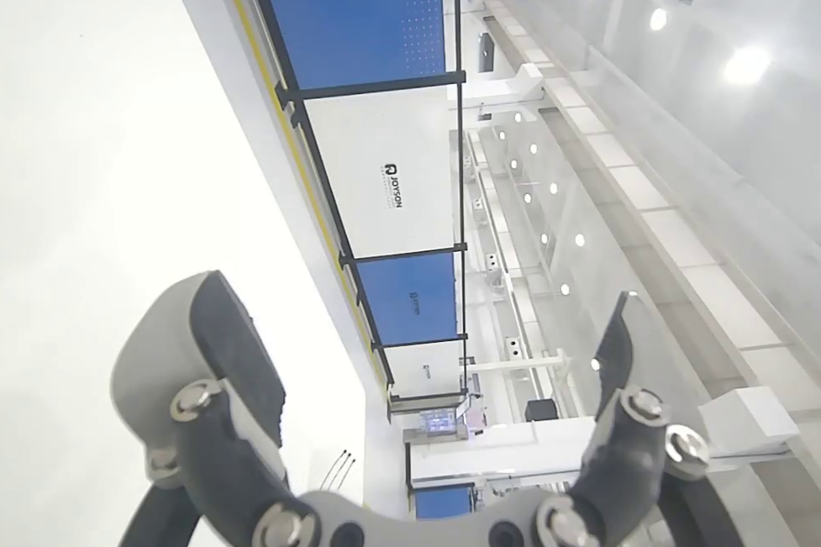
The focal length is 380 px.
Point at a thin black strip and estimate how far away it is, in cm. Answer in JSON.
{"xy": [458, 76], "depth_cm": 185.0}
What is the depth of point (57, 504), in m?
0.197
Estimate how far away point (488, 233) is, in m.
6.607
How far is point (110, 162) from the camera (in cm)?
25.3
